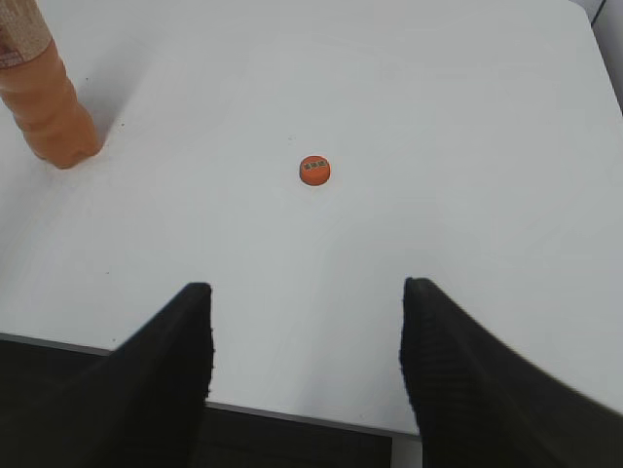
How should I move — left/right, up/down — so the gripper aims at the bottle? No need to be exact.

Left 0.21 m, up 0.00 m

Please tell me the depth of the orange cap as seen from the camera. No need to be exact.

0.44 m

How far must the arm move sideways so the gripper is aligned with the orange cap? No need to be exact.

Right 0.01 m

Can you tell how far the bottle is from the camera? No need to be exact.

0.39 m

